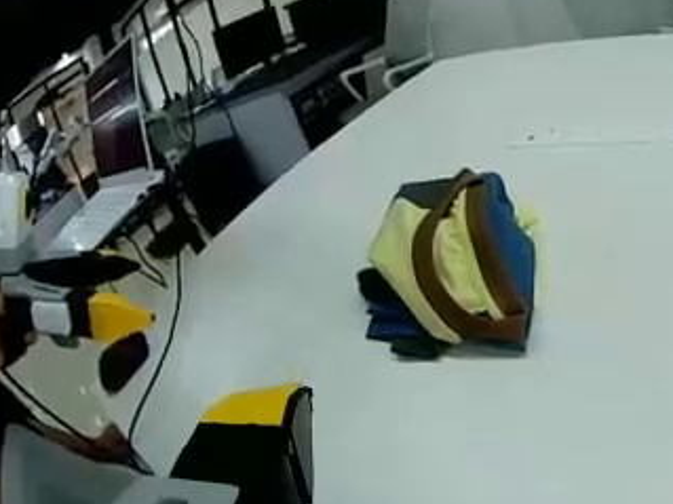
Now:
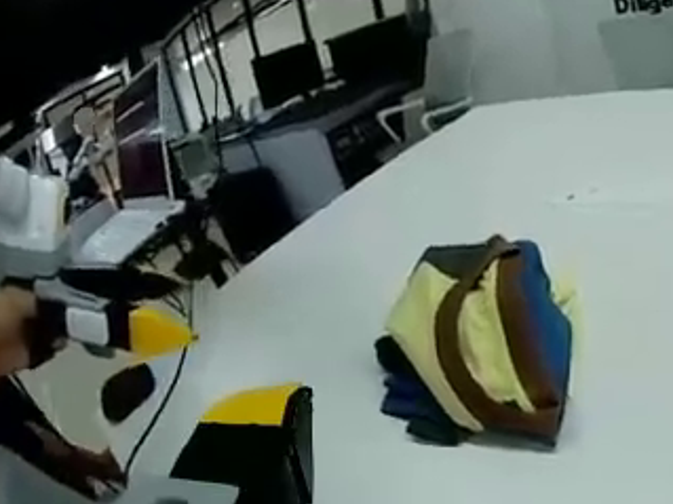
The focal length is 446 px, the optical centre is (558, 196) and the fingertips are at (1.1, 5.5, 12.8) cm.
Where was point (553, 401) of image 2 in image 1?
[521, 310]
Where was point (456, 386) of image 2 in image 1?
[434, 304]
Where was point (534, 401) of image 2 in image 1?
[504, 310]
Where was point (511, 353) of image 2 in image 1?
[482, 270]
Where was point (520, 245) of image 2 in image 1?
[485, 176]
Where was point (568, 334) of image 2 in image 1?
[532, 253]
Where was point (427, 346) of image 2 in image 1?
[406, 272]
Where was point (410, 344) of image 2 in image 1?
[391, 272]
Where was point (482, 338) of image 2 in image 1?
[455, 259]
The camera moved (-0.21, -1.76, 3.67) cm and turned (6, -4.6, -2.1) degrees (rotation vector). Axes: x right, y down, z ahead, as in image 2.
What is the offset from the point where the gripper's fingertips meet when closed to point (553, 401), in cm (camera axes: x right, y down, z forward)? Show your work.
Match in image 1: (521, 310)
Lens distortion: too large to triangulate
Depth by eye: about 26.6 cm
Right of the camera: about -0.3 cm
Down from the camera: about 13.2 cm
Offset = (right, down, depth) - fingertips = (-0.3, 13.2, 26.6) - (1.1, 5.5, 12.8) = (-1.4, 7.7, 13.8) cm
Between the fingers? no
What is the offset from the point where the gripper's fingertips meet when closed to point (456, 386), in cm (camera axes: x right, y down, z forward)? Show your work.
Match in image 1: (434, 304)
Lens distortion: too large to triangulate
Depth by eye: about 27.8 cm
Right of the camera: about -6.9 cm
Down from the camera: about 13.0 cm
Offset = (right, down, depth) - fingertips = (-6.9, 13.0, 27.8) - (1.1, 5.5, 12.8) = (-8.0, 7.5, 15.0) cm
Between the fingers? no
